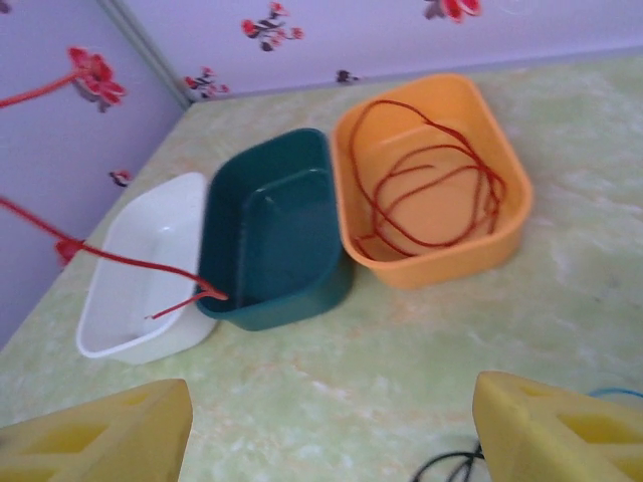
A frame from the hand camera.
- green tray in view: Y
